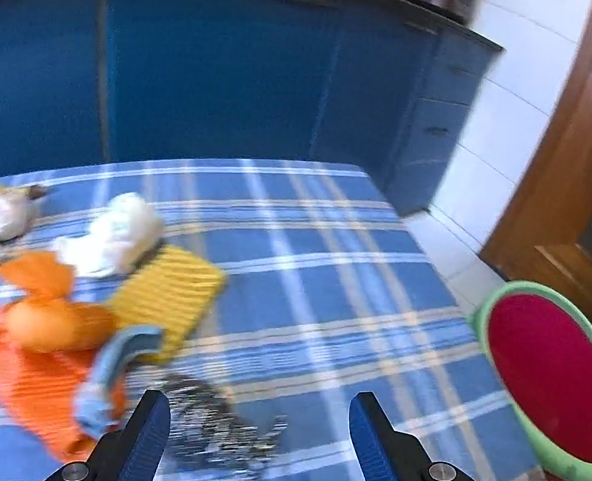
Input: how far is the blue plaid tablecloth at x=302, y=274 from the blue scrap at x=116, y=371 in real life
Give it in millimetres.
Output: 162 millimetres.
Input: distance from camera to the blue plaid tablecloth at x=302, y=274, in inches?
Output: 11.5 inches.
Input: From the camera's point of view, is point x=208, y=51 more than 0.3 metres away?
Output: Yep.
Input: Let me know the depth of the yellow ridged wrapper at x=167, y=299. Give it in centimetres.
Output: 22.6 centimetres.
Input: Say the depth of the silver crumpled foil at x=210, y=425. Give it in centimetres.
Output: 15.8 centimetres.
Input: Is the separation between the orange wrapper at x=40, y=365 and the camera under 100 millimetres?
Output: Nope.
